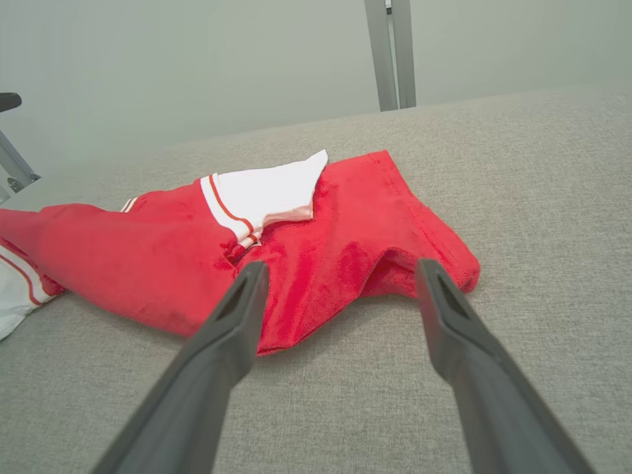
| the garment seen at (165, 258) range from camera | 27cm. |
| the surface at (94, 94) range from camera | 86cm. |
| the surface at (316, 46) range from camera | 71cm. |
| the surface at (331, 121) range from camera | 48cm. |
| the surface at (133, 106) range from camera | 86cm. |
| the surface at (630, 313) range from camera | 19cm. |
